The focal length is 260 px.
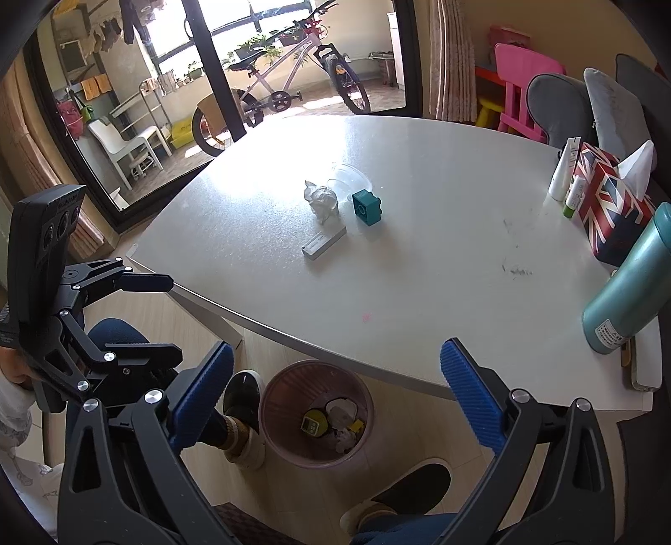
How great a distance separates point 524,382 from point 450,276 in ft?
0.430

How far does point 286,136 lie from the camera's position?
0.546m

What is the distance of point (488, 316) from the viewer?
212 mm

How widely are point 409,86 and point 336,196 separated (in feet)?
4.742

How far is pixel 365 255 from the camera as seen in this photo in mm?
284

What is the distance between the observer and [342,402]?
22.62 inches

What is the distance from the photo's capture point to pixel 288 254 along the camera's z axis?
30.6 cm

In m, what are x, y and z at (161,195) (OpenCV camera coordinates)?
(-1.139, -0.500, 1.355)

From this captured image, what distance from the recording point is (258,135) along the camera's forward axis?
0.596 m

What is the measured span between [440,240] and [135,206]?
1.893 meters

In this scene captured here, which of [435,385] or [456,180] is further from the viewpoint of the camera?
[456,180]

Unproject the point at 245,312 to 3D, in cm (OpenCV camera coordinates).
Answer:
(-9.8, 4.4, 26.8)

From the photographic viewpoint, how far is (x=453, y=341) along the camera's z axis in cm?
10.4

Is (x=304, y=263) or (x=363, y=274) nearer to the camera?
(x=363, y=274)

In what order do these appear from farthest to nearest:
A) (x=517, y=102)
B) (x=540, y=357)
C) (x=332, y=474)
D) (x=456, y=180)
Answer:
(x=517, y=102) → (x=332, y=474) → (x=456, y=180) → (x=540, y=357)

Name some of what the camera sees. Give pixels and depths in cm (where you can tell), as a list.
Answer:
- small white box (323, 243): 29.4 cm
- pink trash bin (316, 413): 55.7 cm
- Union Jack tissue box (609, 201)
- crumpled white tissue (322, 200): 31.0 cm
- teal toy brick (367, 207): 28.8 cm
- teal flask (628, 278)

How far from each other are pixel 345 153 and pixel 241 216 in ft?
0.716

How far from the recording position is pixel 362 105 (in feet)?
5.144
